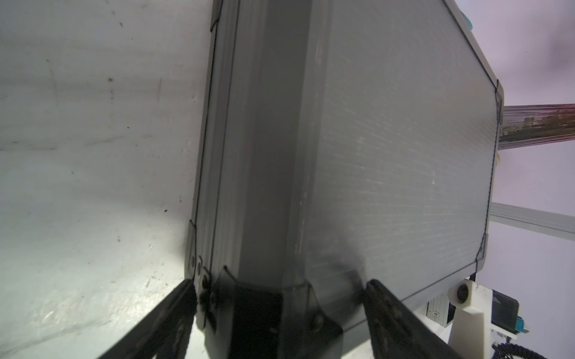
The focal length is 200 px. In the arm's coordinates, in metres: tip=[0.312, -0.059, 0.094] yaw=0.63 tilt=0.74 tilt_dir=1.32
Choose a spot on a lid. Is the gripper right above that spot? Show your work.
Lid: at (388, 156)
Where the gripper would land: (283, 290)
Offset right in the image ≈ 0.049 m
Offset up in the image ≈ 0.061 m
Image right, in the arm's axes = (cos(yaw), sin(yaw)) = (cos(0.63), sin(0.63)) = (0.808, 0.589)
Image up, in the arm's axes = (-sin(yaw), cos(yaw)) = (-0.589, 0.808)
Move = offset right × image right + offset up × image up = 0.049 × (0.808, 0.589) + 0.061 × (-0.589, 0.808) = (0.004, 0.078) m
Goal = tip + move = (0.312, -0.059) + (0.004, 0.078) = (0.316, 0.019) m
Length of the move = √(0.004² + 0.078²) = 0.078 m
Lined up (within 0.02 m)? 0.078 ≥ 0.02, so no
